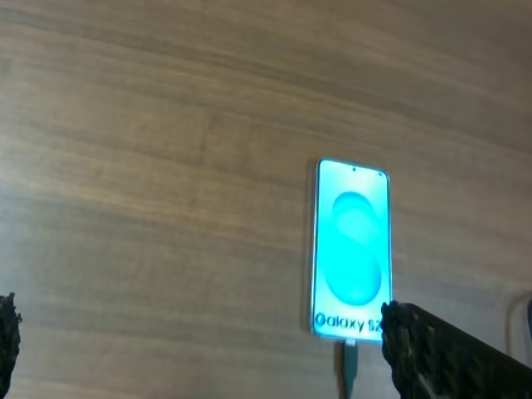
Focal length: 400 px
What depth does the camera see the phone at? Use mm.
About 332 mm
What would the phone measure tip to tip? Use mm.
About 146 mm
